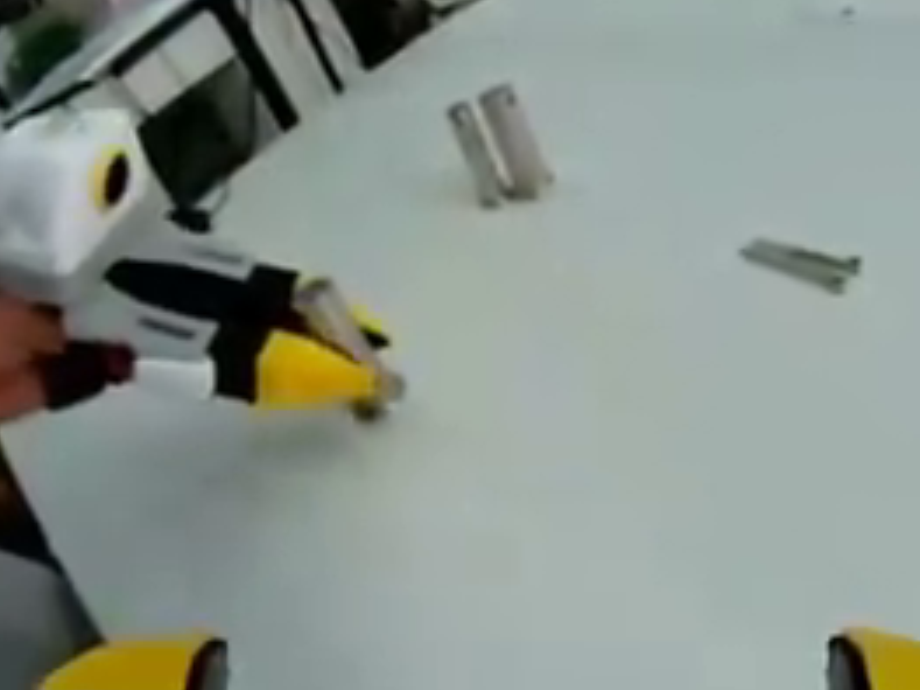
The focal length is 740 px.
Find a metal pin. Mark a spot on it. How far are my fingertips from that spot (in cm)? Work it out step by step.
Where the fingertips would meet: pixel (525, 657), depth ≈ 12.5 cm
Metal pin: pixel (529, 180), depth ≈ 41.0 cm
Forward = object depth - fingertip depth = 41.0 - 12.5 = 28.5 cm
Right of the fingertips ≈ 1.1 cm
Down from the fingertips ≈ -13.9 cm
Total distance = √(forward² + right² + down²) = √(28.5² + 1.1² + (-13.9)²) = 31.7 cm
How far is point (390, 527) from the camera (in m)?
0.268
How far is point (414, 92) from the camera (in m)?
0.654
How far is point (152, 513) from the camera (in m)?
0.324
